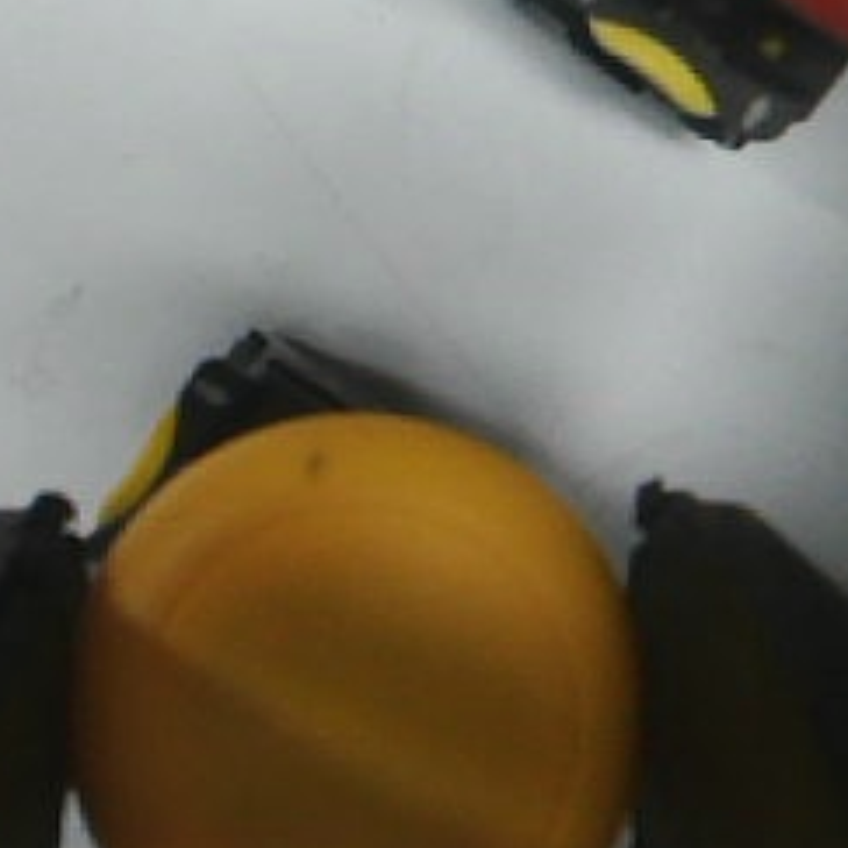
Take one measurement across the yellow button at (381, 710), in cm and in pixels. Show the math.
Physical span ≈ 3.8 cm
Edges: (78, 710), (633, 710)
Apparent span = 633 - 78 = 555 px
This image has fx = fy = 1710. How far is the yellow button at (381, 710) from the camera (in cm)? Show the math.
Distance from the camera = focal length * physical span / apparent span = 1710 * 3.8 / 555 = 11.7 cm
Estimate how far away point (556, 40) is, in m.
0.189
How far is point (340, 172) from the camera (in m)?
0.188
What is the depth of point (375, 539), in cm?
11.7
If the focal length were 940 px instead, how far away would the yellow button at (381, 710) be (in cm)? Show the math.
Distance from the camera = focal length * physical span / apparent span = 940 * 3.8 / 555 = 6.4 cm
